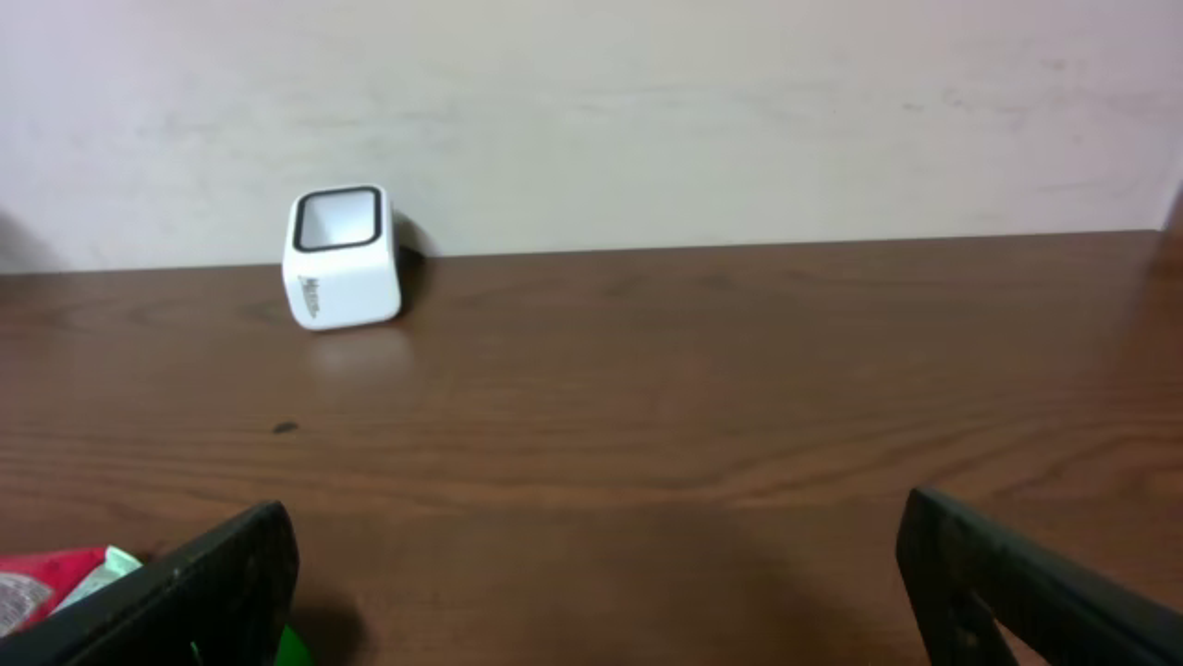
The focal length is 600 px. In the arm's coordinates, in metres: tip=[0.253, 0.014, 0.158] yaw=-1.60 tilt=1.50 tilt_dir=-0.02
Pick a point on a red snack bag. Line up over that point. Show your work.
Red snack bag: pixel (39, 576)
Spot straight below the gripper: below the picture
Offset right in the picture: about -0.249 m
Offset up in the picture: about 0.109 m
Picture right, in the arm's axes = (cos(yaw), sin(yaw)) = (cos(-1.60), sin(-1.60)) = (-0.029, -1.000)
Picture up, in the arm's axes = (-sin(yaw), cos(yaw)) = (1.000, -0.029)
Move = offset right * picture right + offset up * picture up = -0.249 * (-0.029, -1.000) + 0.109 * (1.000, -0.029) = (0.116, 0.246) m
New position = tip + move = (0.253, 0.014) + (0.116, 0.246) = (0.369, 0.260) m
Length of the move = sqrt(0.116^2 + 0.246^2) = 0.272 m
Already lined up (within 0.02 m)? 0.272 >= 0.02, so no
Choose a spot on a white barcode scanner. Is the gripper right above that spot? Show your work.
White barcode scanner: pixel (339, 250)
Spot straight below the gripper: below the picture
Offset right in the picture: about -0.206 m
Offset up in the picture: about 0.381 m
Picture right, in the arm's axes = (cos(yaw), sin(yaw)) = (cos(-1.60), sin(-1.60)) = (-0.029, -1.000)
Picture up, in the arm's axes = (-sin(yaw), cos(yaw)) = (1.000, -0.029)
Move = offset right * picture right + offset up * picture up = -0.206 * (-0.029, -1.000) + 0.381 * (1.000, -0.029) = (0.387, 0.195) m
New position = tip + move = (0.253, 0.014) + (0.387, 0.195) = (0.640, 0.209) m
Length of the move = sqrt(0.387^2 + 0.195^2) = 0.433 m
Lined up (within 0.02 m)? 0.433 >= 0.02, so no
